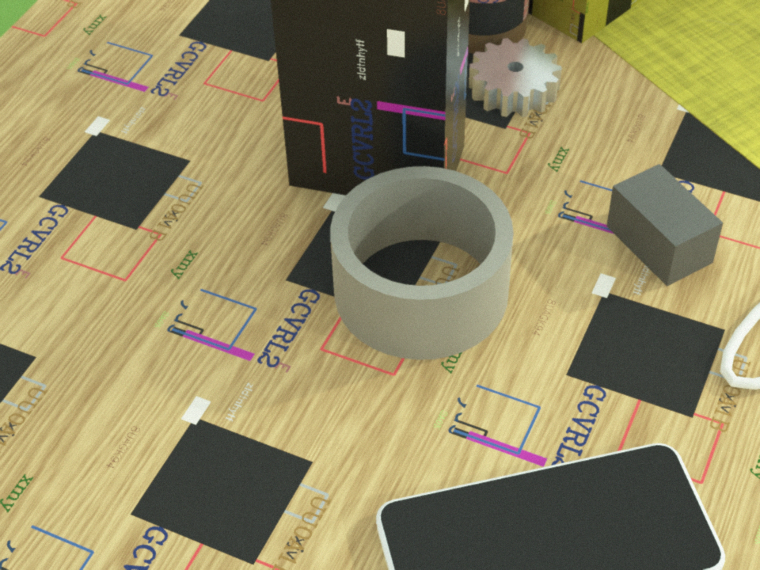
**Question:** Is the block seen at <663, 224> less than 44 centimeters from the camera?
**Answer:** No.

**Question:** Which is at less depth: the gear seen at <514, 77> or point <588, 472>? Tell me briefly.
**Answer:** point <588, 472>

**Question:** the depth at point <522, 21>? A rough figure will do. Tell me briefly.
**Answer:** It's about 85 centimeters away.

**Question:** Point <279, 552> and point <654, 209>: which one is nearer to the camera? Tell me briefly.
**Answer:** That's point <279, 552>.

